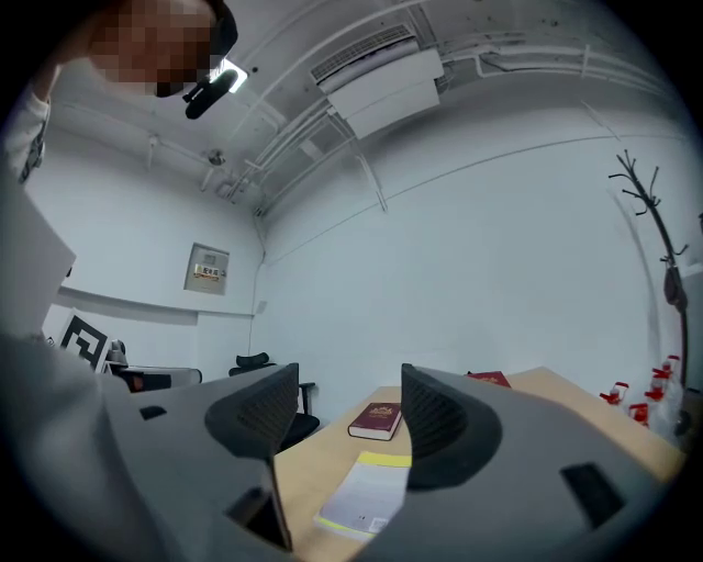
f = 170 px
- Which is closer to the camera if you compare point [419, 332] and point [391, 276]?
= point [419, 332]
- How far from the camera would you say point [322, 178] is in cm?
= 176.0
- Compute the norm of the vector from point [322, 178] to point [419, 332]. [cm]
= 190.1
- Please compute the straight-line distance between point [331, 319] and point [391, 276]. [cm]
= 59.6
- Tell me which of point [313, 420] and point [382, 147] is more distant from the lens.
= point [382, 147]
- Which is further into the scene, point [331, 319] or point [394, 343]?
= point [331, 319]
